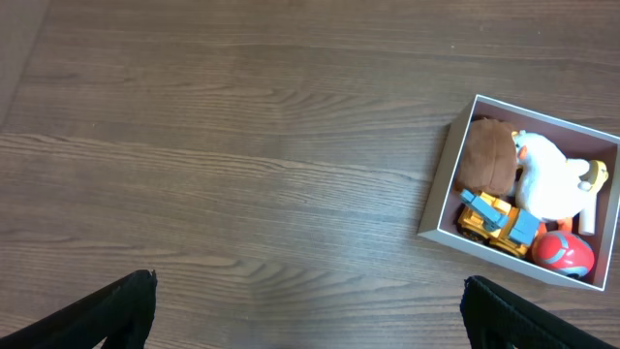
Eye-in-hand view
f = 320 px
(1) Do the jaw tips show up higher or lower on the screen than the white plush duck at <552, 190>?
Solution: The jaw tips are lower in the image.
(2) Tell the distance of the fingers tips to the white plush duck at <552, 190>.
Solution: 0.438 metres in a straight line.
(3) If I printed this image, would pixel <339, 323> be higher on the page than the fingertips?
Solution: No.
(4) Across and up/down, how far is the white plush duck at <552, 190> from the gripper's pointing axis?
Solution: It's 0.311 metres to the right and 0.122 metres down.
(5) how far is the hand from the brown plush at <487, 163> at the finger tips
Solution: Something like 0.377 metres.
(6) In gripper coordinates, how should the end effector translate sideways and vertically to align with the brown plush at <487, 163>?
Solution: Aligning the claw with the brown plush at <487, 163> in the gripper frame takes 0.221 metres to the right and 0.088 metres down.
